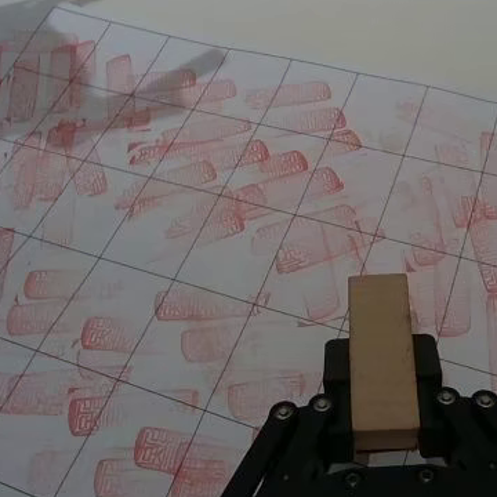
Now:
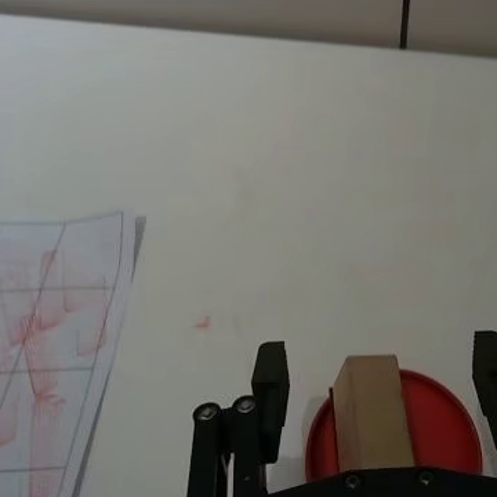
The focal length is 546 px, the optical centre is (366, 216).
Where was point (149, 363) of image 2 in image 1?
out of view
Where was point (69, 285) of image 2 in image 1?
out of view
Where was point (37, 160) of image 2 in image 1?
[469, 24]
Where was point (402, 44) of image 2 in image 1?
out of view
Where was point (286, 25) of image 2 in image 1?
out of view
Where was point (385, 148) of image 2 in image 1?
out of view
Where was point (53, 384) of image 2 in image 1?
out of view
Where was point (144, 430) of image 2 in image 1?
out of view
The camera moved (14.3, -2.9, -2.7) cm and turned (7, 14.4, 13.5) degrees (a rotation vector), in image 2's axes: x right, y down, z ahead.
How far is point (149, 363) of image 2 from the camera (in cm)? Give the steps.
In image 1: out of view, so can't triangulate
Depth ≈ 23.8 cm
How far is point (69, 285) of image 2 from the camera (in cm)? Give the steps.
In image 1: out of view, so can't triangulate
Depth ≈ 25.7 cm
